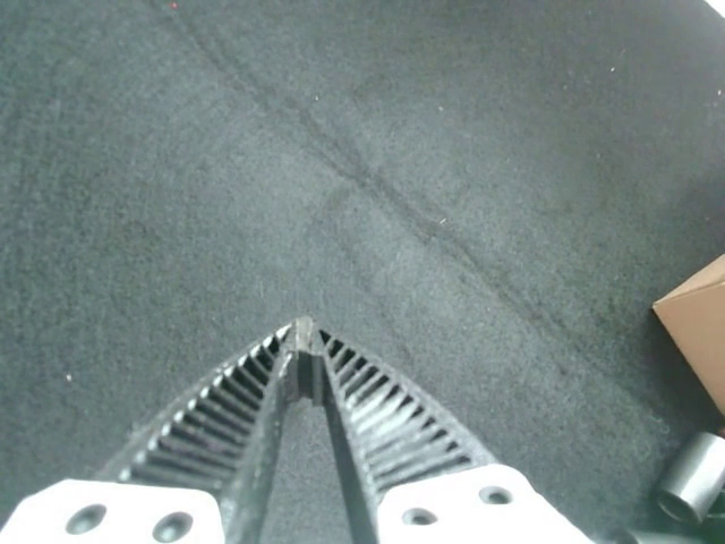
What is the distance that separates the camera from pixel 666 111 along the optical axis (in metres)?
0.276

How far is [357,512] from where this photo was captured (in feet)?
0.285

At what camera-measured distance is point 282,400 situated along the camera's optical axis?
0.110m

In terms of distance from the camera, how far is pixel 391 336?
0.583 feet

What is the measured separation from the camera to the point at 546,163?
23.1 cm

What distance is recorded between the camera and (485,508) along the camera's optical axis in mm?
76

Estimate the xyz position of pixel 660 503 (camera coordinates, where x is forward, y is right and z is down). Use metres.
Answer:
(0.189, 0.114, 0.088)

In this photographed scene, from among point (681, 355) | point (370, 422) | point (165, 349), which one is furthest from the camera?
point (681, 355)

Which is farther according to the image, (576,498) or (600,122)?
(600,122)

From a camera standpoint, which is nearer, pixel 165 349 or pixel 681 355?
pixel 165 349

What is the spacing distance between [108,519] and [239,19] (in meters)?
0.189

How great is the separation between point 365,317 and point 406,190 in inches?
2.18

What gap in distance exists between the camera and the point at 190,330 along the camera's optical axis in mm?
158

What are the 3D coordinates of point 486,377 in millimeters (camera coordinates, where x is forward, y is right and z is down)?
(183, 48, 40)

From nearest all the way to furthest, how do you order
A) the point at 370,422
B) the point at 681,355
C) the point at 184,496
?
the point at 184,496 < the point at 370,422 < the point at 681,355

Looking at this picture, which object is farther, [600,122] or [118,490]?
[600,122]

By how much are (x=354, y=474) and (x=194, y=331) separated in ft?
0.282

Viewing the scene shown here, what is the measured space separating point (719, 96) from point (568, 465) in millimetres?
250

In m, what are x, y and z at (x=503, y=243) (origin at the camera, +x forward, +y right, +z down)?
(0.206, 0.061, -0.008)

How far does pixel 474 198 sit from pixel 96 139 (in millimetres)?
141

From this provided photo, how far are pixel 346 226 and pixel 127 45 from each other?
0.334ft

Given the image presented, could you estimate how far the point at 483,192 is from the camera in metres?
0.213

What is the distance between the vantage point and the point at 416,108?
0.712 feet
